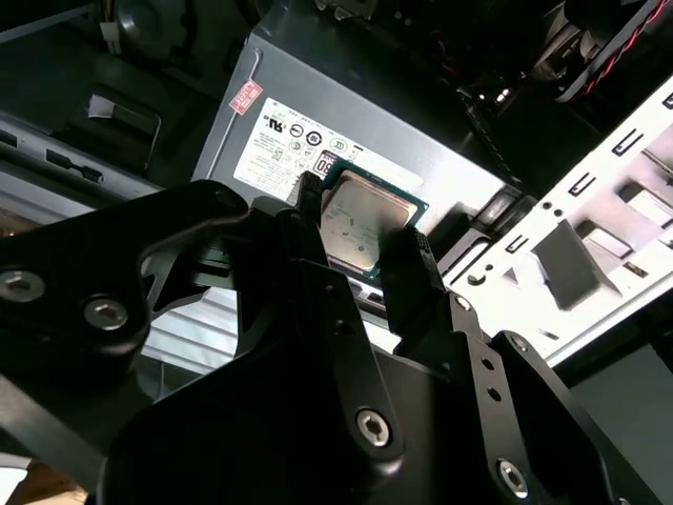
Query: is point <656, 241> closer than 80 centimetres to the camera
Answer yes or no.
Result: yes
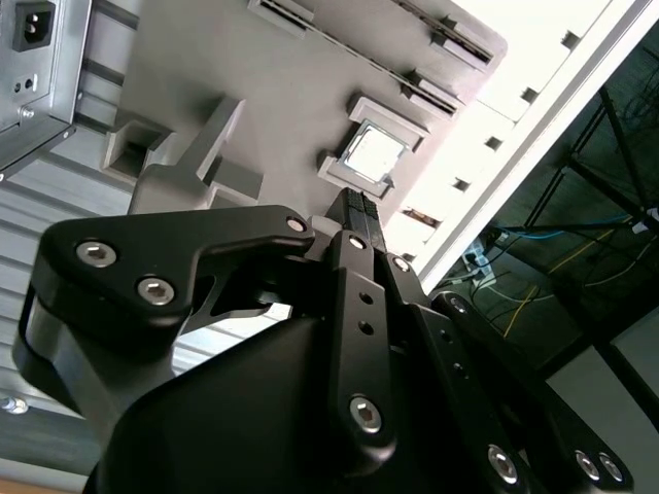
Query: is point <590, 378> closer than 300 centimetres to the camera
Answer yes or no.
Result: yes
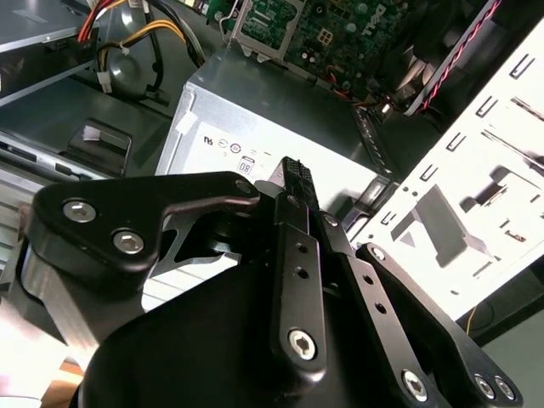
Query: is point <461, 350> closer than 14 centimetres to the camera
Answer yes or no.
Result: yes
